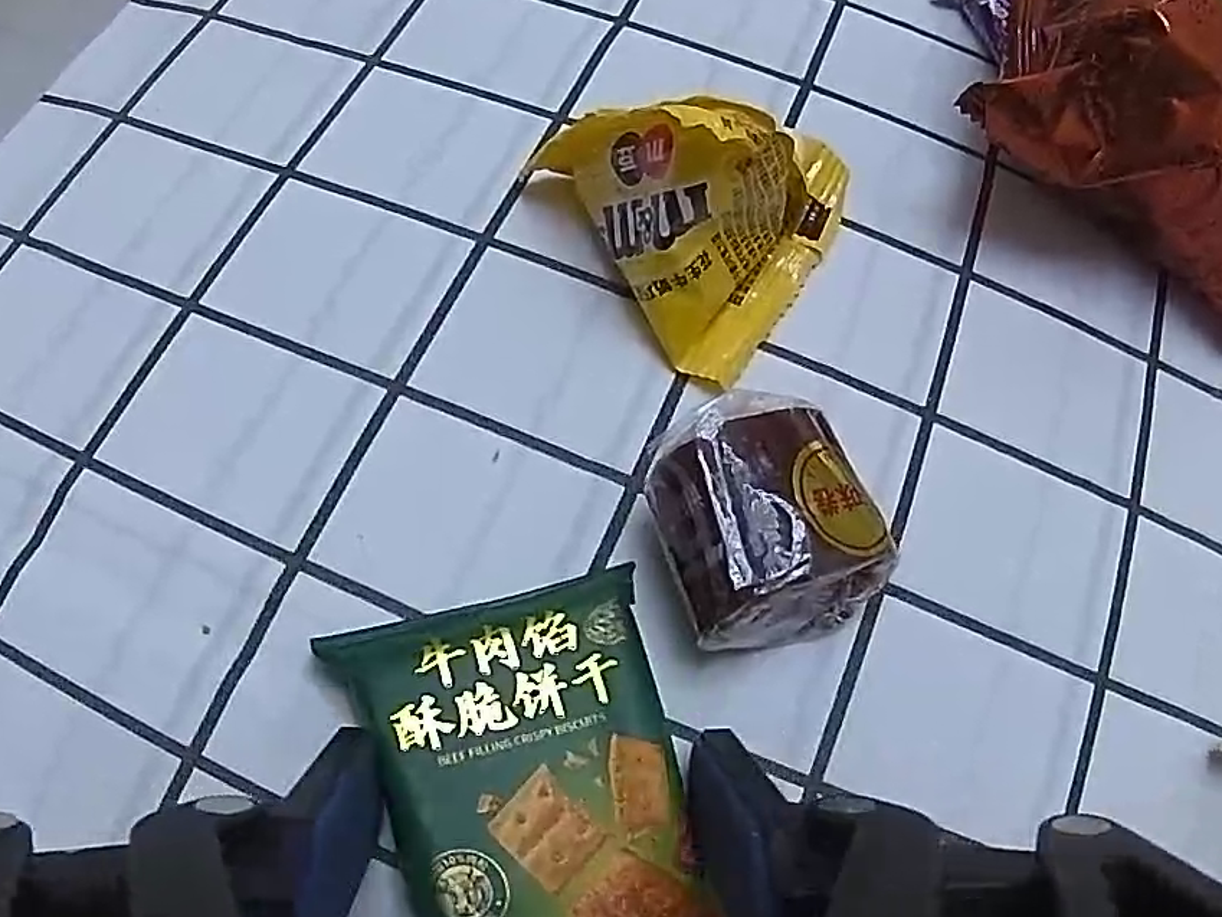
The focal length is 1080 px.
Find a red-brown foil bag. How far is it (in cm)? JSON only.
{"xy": [1133, 92], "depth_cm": 18.4}
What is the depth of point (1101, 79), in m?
0.19
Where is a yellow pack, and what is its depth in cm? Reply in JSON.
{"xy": [708, 203], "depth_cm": 18.6}
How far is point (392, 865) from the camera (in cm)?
16.3
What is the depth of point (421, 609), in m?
0.18
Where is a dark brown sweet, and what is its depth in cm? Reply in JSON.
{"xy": [773, 541], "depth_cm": 16.3}
